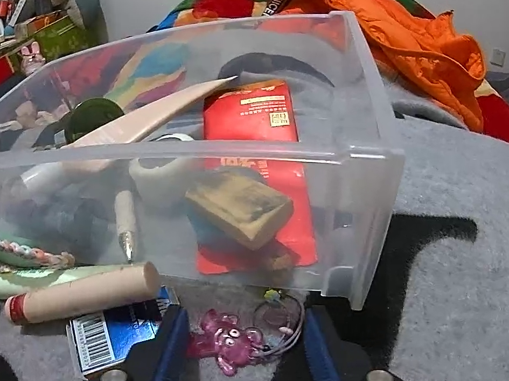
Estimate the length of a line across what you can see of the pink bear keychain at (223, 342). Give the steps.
True size ≈ 2.3 cm
Opposite edges: (201, 331), (255, 357)
Size in pixels = sqrt((255 - 201)^2 + (357 - 331)^2) = 60 px
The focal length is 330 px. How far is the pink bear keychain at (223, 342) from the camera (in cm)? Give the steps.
Distance from the camera = focal length * true size / size in pixels = 330 * 2.3 / 60 = 12.6 cm
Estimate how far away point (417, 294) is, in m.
0.124
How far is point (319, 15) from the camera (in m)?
0.174
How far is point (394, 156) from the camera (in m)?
0.071
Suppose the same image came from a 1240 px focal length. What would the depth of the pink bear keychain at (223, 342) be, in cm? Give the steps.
Distance from the camera = focal length * true size / size in pixels = 1240 * 2.3 / 60 = 47.5 cm
